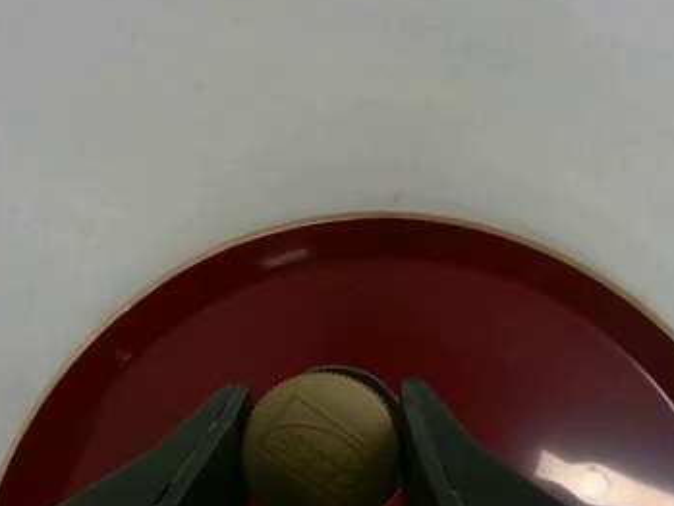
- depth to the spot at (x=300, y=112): 0.354 m.
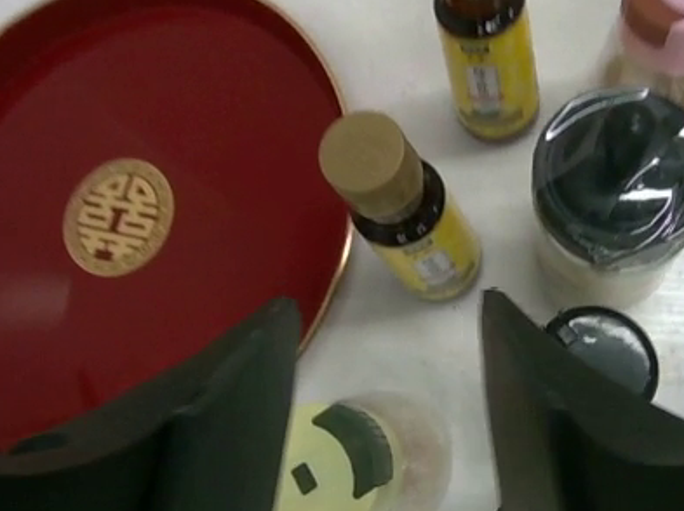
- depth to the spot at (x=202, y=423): 0.088 m.
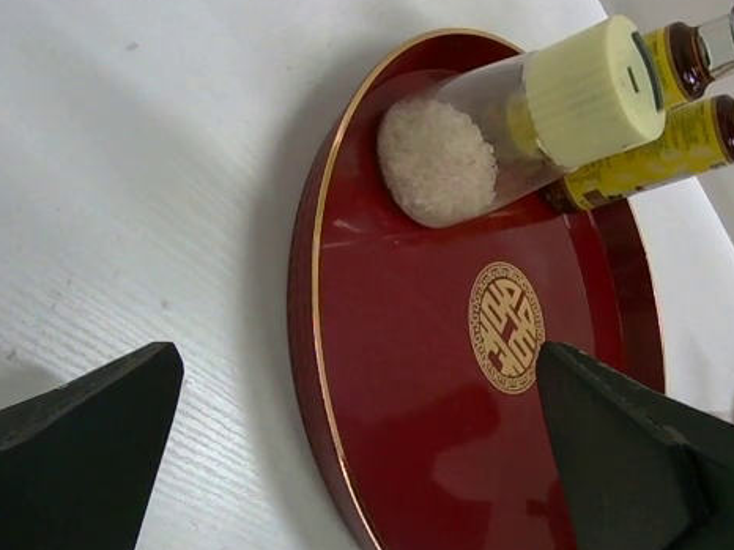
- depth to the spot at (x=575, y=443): 0.122 m.
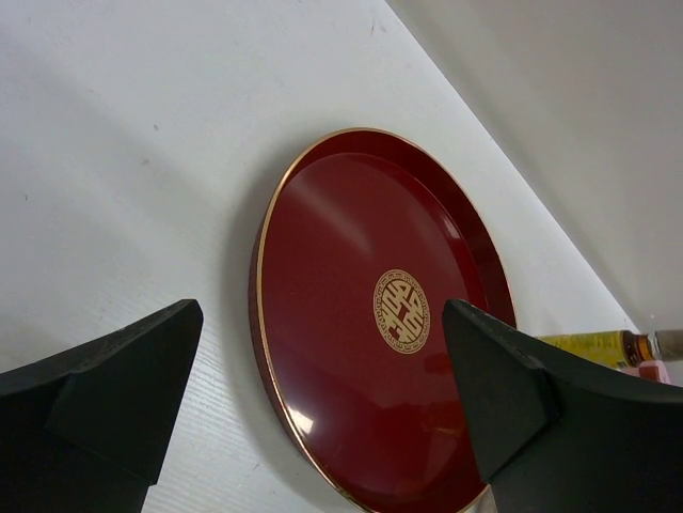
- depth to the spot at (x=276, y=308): 0.266 m.
